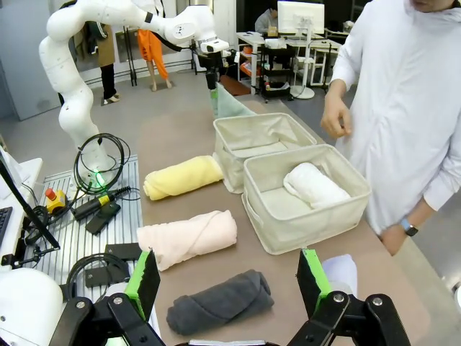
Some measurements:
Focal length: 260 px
### Estimate the physical length of the yellow roll located at x=178, y=179 from the picture. Answer in cm. Round it. Leave out the unit.
23

### Planning a pinch grasp on the yellow roll located at x=178, y=179: how wide is it (cm)? Round it. Leave out the unit.
8

### What is the depth value of the yellow roll located at x=178, y=179 (cm)? Round it. Leave out the unit.
73

### What is the true 3D distance from the yellow roll located at x=178, y=179 to the pink towel located at x=175, y=241 (cm)? Round it. Leave out the unit.
22

